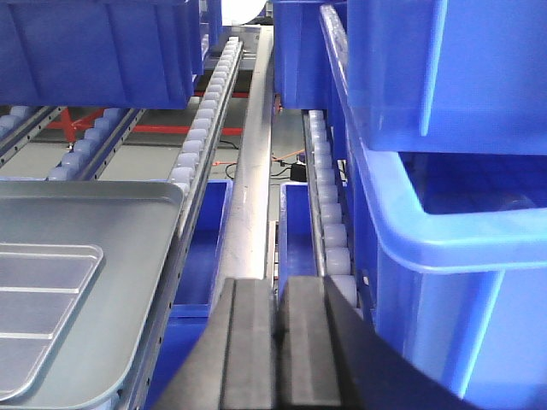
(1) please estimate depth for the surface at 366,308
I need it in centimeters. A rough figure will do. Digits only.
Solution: 34
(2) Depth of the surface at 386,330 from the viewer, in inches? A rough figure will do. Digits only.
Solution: 10
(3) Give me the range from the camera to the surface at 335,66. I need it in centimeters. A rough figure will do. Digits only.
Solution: 39
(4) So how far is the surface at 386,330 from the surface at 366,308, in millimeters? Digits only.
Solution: 82
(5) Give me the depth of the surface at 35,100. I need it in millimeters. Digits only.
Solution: 653
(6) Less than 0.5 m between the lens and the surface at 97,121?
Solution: No.
